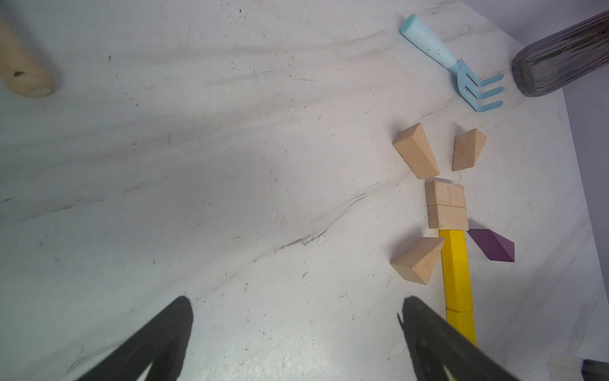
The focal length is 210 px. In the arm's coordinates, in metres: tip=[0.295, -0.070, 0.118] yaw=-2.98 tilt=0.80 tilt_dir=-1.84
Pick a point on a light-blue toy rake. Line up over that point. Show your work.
Light-blue toy rake: pixel (415, 30)
Going straight down, the gripper lands at: (253, 277)
Offset right in the picture ≈ 0.215 m
Offset up in the picture ≈ 0.305 m
Picture right, in the arm's axes = (cos(yaw), sin(yaw)) = (cos(-2.98), sin(-2.98)) = (-0.987, -0.161)
Picture up, in the arm's axes = (-sin(yaw), cos(yaw)) = (0.161, -0.987)
Move = offset right · picture right + offset up · picture up = 0.215 · (-0.987, -0.161) + 0.305 · (0.161, -0.987) = (-0.163, -0.336) m
Target = tip + move = (0.295, -0.070) + (-0.163, -0.336) = (0.132, -0.406) m
Distance to move = √((-0.163)² + (-0.336)²) = 0.373 m
Already lined up (within 0.02 m)? 0.373 ≥ 0.02, so no
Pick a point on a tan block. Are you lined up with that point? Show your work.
Tan block: pixel (411, 143)
Going straight down, the gripper lands at: (253, 277)
Offset right in the picture ≈ 0.179 m
Offset up in the picture ≈ 0.135 m
Picture right, in the arm's axes = (cos(yaw), sin(yaw)) = (cos(-2.98), sin(-2.98)) = (-0.987, -0.161)
Picture up, in the arm's axes = (-sin(yaw), cos(yaw)) = (0.161, -0.987)
Move = offset right · picture right + offset up · picture up = 0.179 · (-0.987, -0.161) + 0.135 · (0.161, -0.987) = (-0.155, -0.162) m
Target = tip + move = (0.295, -0.070) + (-0.155, -0.162) = (0.140, -0.232) m
Distance to move = √((-0.155)² + (-0.162)²) = 0.224 m
Lined up (within 0.02 m)? 0.224 ≥ 0.02, so no
